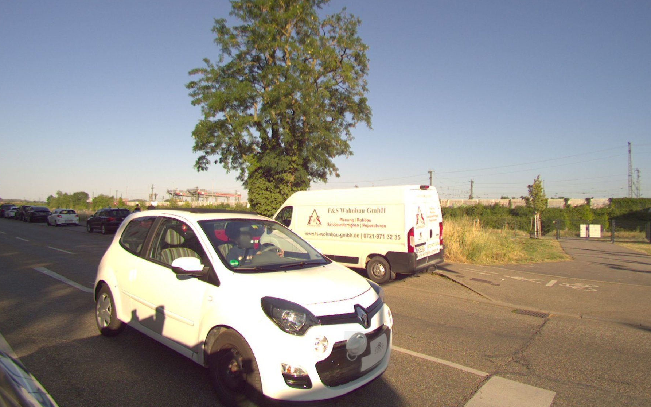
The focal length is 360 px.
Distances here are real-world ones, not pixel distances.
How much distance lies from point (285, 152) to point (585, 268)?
1496cm

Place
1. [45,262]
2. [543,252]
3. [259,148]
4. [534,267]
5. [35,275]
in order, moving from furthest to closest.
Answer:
[259,148]
[543,252]
[534,267]
[45,262]
[35,275]

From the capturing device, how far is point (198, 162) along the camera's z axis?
2163cm

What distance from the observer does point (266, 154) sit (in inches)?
841

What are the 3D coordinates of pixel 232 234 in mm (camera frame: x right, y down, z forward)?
(-1119, 357, 4319)

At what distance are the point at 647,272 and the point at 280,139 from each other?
15.7m

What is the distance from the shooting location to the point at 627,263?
1423 cm

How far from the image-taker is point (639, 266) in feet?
44.6

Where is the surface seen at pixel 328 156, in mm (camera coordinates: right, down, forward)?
(155, -2740, 21523)

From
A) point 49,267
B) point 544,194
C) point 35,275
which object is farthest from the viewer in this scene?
point 544,194

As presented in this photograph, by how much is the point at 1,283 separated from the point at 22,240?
12307 millimetres

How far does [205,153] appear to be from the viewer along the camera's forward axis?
21903 millimetres

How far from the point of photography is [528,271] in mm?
11375

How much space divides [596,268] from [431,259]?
6.70 m

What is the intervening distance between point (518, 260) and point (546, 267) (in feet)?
5.83

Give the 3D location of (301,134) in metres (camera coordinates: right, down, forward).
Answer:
(-1.38, -3.82, 20.38)

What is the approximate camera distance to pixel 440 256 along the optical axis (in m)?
10.1

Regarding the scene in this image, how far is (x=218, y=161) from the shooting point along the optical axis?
24.3 meters

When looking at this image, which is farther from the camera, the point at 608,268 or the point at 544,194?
the point at 544,194

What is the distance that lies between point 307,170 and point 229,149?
603cm

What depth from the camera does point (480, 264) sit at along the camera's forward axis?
40.6 ft

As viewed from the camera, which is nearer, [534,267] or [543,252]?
[534,267]

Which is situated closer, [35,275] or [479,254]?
[35,275]
